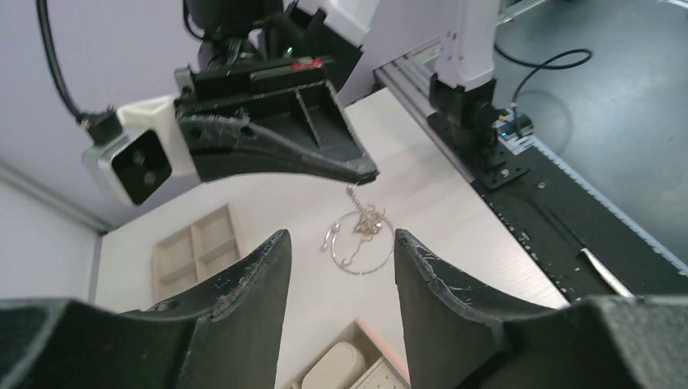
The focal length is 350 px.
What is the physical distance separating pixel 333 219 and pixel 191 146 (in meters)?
0.391

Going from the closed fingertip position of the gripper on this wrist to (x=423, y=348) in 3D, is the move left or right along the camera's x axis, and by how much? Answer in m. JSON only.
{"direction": "right", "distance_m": 0.022}

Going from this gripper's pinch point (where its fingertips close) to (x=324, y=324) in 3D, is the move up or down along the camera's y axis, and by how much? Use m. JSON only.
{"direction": "down", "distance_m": 0.166}

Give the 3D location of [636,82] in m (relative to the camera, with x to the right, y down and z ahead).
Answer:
(0.471, -0.184, 0.560)

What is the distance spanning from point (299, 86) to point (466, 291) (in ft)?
0.629

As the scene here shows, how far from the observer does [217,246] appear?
2.004 feet

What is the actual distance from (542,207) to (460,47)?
0.824 ft

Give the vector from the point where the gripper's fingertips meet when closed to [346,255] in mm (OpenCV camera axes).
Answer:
(3, 77, 400)

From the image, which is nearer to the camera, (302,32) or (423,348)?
(423,348)

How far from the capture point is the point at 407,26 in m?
0.751

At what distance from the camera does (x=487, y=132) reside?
0.532m

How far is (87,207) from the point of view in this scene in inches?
30.93

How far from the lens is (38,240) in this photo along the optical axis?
2.184 feet

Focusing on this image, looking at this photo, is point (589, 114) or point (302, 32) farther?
point (589, 114)

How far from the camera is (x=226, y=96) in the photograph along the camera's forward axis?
0.231 metres

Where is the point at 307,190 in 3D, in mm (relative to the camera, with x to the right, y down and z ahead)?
(-71, -9, 652)

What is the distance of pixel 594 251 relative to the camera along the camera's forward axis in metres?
0.436

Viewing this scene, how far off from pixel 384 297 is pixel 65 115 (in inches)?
25.96

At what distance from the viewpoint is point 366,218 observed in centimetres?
57.8

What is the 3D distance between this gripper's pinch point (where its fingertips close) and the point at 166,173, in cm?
16.4

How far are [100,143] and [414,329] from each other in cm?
21.3

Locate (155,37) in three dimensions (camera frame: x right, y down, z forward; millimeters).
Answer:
(-333, -276, 604)

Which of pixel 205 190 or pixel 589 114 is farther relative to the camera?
pixel 205 190

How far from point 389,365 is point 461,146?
35.9cm

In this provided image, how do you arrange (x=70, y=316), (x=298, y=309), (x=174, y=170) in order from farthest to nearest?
(x=298, y=309) → (x=174, y=170) → (x=70, y=316)

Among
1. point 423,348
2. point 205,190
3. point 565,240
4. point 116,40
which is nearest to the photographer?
point 423,348

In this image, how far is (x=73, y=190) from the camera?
29.35 inches
